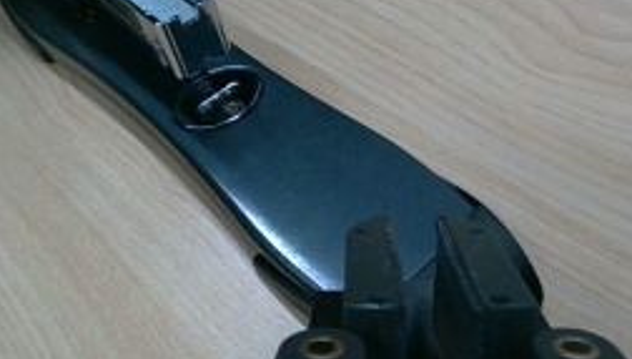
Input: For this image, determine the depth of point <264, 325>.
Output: ~139 mm
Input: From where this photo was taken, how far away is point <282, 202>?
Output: ~145 mm
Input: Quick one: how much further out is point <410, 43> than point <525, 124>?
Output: ~32 mm
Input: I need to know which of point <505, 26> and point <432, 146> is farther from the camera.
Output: Point <505, 26>
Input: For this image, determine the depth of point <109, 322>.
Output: ~147 mm
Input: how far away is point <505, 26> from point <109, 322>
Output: ~163 mm
